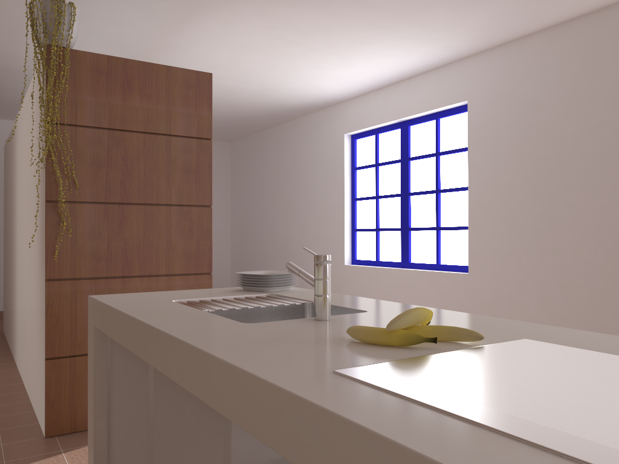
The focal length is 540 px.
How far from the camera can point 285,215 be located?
6.96 m

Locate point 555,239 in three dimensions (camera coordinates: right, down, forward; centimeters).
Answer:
(173, 5, 376)

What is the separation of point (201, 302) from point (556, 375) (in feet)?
4.21

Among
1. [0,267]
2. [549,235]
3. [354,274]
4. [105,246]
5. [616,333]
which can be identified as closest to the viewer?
[105,246]

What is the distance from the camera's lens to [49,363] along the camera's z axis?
272cm

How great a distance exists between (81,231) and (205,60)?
2.24 m

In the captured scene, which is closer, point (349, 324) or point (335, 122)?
point (349, 324)

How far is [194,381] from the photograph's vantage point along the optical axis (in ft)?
3.52

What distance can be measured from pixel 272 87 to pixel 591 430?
5.04 m

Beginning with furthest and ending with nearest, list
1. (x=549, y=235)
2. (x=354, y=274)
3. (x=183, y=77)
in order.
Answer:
(x=354, y=274), (x=549, y=235), (x=183, y=77)

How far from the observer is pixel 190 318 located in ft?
4.70

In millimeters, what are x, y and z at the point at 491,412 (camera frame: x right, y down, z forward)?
(221, 219, 650)

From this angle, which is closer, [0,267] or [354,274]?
[354,274]

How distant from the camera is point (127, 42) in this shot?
407 cm

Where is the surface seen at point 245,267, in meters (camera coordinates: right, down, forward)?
(-0.95, 0.52, 7.95)

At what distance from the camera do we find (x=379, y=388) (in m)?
0.77

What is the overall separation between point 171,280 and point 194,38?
1.96 metres

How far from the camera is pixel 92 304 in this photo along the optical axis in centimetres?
194

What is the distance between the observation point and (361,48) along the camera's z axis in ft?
13.8

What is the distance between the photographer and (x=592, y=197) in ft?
11.6

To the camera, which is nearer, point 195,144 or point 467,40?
point 195,144

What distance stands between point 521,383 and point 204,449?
698 mm

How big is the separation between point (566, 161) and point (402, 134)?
1821 mm
